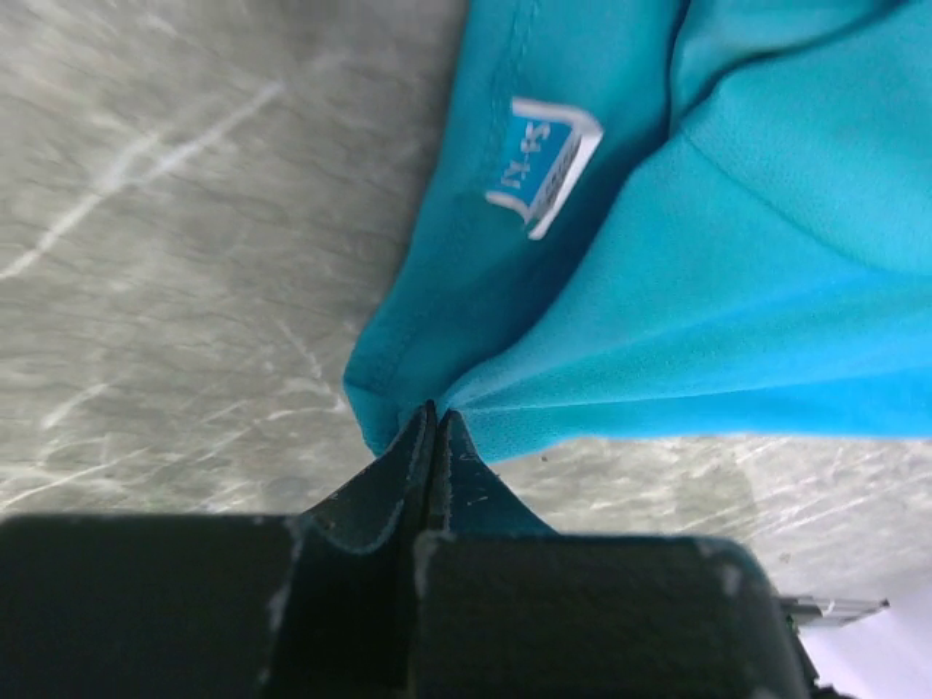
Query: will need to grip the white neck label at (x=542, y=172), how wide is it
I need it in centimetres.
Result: 1.8 centimetres.
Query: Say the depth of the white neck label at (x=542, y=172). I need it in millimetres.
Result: 126 millimetres.
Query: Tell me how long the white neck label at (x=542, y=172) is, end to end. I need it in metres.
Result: 0.026 metres.
